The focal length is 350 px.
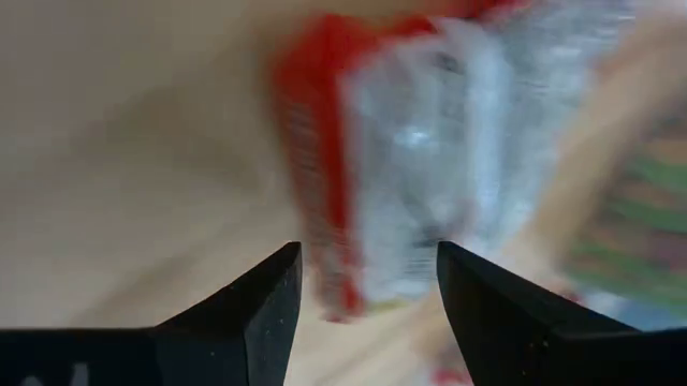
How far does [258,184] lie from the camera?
0.368ft

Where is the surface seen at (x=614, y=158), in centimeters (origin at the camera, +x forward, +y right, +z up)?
(24.0, 19.0, 2.6)

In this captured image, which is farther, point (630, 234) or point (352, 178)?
point (630, 234)

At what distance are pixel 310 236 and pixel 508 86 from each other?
9.0 centimetres

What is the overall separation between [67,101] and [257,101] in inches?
1.64

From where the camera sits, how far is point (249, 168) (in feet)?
0.35

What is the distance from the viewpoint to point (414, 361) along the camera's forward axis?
313 millimetres

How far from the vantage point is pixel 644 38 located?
162 mm

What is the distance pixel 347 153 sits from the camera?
9.8cm

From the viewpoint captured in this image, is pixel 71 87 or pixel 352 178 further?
pixel 352 178

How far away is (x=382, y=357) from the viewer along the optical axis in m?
0.26

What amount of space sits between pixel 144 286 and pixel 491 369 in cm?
10.5

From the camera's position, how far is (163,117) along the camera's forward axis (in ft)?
0.28

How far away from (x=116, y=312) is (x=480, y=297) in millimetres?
112

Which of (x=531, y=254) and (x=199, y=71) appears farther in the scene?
(x=531, y=254)

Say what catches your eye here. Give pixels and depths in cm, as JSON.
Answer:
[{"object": "packet", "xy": [430, 161], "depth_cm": 11.3}]

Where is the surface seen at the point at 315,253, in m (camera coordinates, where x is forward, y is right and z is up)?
(0.142, -0.011, -0.024)

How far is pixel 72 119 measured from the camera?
7.5 centimetres
